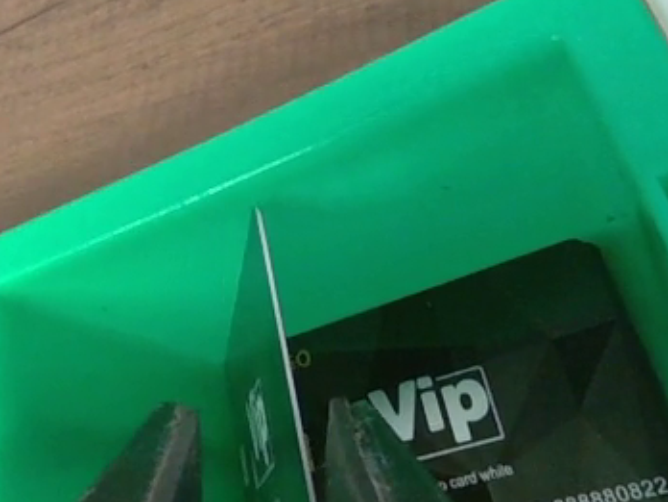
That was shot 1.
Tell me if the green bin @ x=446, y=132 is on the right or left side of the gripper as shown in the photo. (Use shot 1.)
Right.
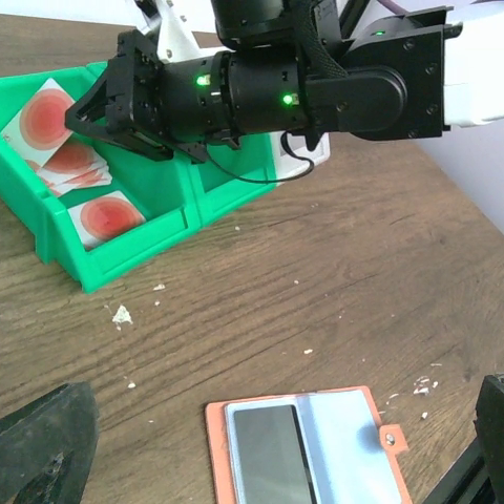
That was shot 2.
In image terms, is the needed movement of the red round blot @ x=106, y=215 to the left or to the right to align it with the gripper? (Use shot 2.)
Right.
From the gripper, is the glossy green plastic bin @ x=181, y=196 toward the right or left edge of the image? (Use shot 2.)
Left.
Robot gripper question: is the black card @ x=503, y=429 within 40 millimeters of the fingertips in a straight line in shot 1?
No.
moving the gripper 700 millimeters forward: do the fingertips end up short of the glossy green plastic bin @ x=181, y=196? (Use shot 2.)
No.
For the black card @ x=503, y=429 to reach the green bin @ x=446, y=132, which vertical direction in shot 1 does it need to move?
Up.
